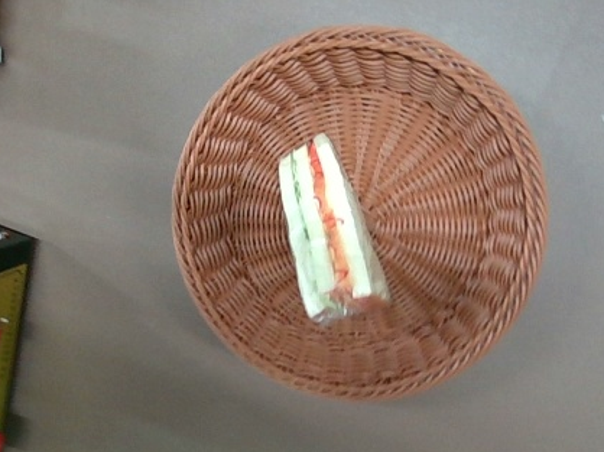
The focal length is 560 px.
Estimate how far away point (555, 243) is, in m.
0.470
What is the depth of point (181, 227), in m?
0.458
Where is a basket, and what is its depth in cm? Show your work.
Position in the image: (441, 110)
Edge pixels: (172, 213), (546, 213)
Apparent span = 546 - 172 = 374 px
Physical span ~ 29.1 cm
Distance from the camera = focal length * physical span / apparent span = 560 * 29.1 / 374 = 43.6 cm
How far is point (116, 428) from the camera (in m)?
0.592
